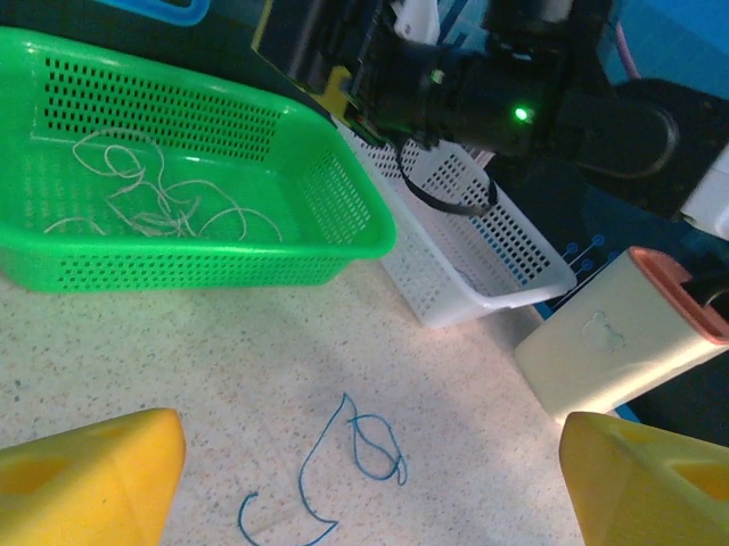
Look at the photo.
Estimate depth: the green basket near 171,269. (in cm) Answer in JSON.
=> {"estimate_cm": 36}
Looking at the image, is the green basket near 171,269 situated on the gripper's left or right? Answer in JSON.
=> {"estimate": "left"}
